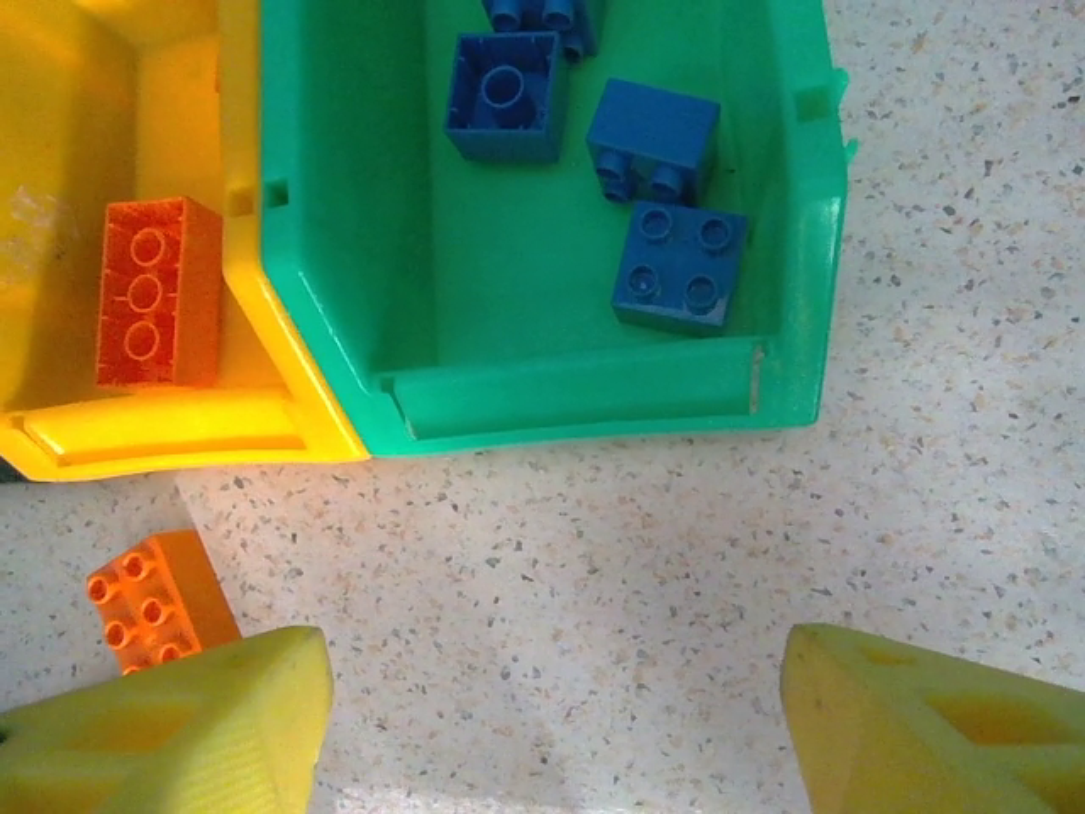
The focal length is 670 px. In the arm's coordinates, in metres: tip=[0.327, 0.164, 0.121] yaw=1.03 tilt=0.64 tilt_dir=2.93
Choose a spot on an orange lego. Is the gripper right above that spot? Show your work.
Orange lego: pixel (155, 290)
Going straight down, the gripper lands at: (638, 579)
Error right in the picture ~ -0.159 m
Error up in the picture ~ 0.095 m
Picture right, in the arm's axes = (cos(yaw), sin(yaw)) = (cos(1.03), sin(1.03)) = (0.515, 0.857)
Picture up, in the arm's axes = (-sin(yaw), cos(yaw)) = (-0.857, 0.515)
Move = error right * picture right + error up * picture up = -0.159 * (0.515, 0.857) + 0.095 * (-0.857, 0.515) = (-0.163, -0.087) m
Goal = tip + move = (0.327, 0.164) + (-0.163, -0.087) = (0.164, 0.077) m
Length of the move = sqrt((-0.163)**2 + (-0.087)**2) = 0.185 m
Lined up (within 0.02 m)? 0.185 >= 0.02, so no
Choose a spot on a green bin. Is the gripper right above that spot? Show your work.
Green bin: pixel (558, 407)
Going straight down, the gripper lands at: (638, 579)
Error right in the picture ~ -0.015 m
Error up in the picture ~ 0.046 m
Picture right, in the arm's axes = (cos(yaw), sin(yaw)) = (cos(1.03), sin(1.03)) = (0.515, 0.857)
Picture up, in the arm's axes = (-sin(yaw), cos(yaw)) = (-0.857, 0.515)
Move = error right * picture right + error up * picture up = -0.015 * (0.515, 0.857) + 0.046 * (-0.857, 0.515) = (-0.047, 0.011) m
Goal = tip + move = (0.327, 0.164) + (-0.047, 0.011) = (0.280, 0.175) m
Length of the move = sqrt((-0.047)**2 + 0.011**2) = 0.048 m
Lined up (within 0.02 m)? 0.048 >= 0.02, so no
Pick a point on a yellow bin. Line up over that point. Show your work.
Yellow bin: pixel (170, 433)
Going straight down, the gripper lands at: (638, 579)
Error right in the picture ~ -0.131 m
Error up in the picture ~ 0.043 m
Picture right, in the arm's axes = (cos(yaw), sin(yaw)) = (cos(1.03), sin(1.03)) = (0.515, 0.857)
Picture up, in the arm's axes = (-sin(yaw), cos(yaw)) = (-0.857, 0.515)
Move = error right * picture right + error up * picture up = -0.131 * (0.515, 0.857) + 0.043 * (-0.857, 0.515) = (-0.104, -0.090) m
Goal = tip + move = (0.327, 0.164) + (-0.104, -0.090) = (0.223, 0.074) m
Length of the move = sqrt((-0.104)**2 + (-0.090)**2) = 0.138 m
Already lined up (within 0.02 m)? 0.138 >= 0.02, so no
